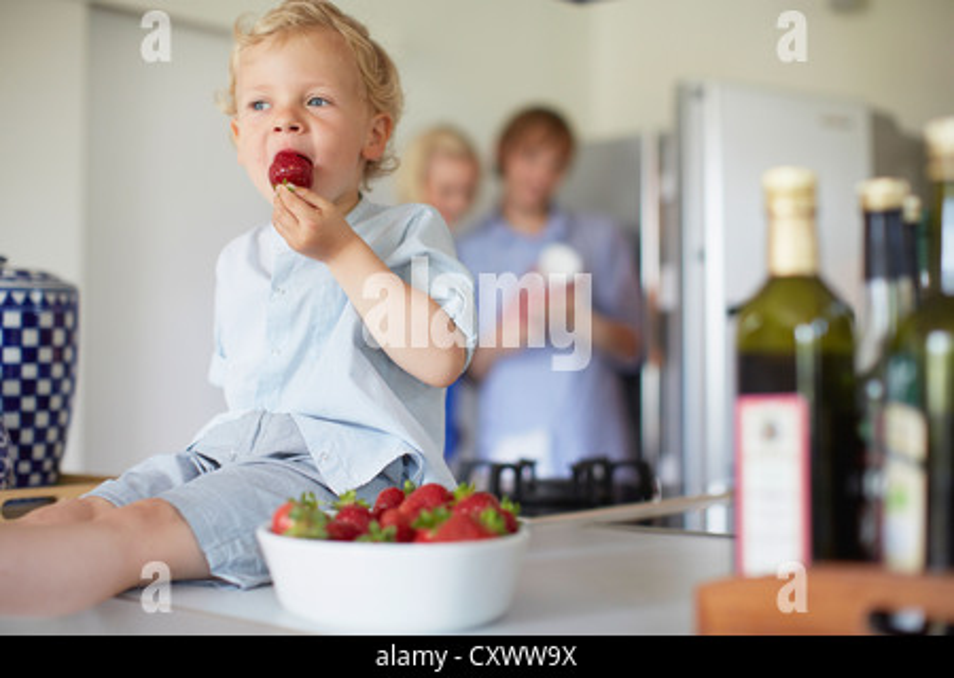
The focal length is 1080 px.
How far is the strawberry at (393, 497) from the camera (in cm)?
78.2
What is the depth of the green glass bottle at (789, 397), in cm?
55.2
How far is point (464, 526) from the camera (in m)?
0.69
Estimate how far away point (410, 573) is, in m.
0.68
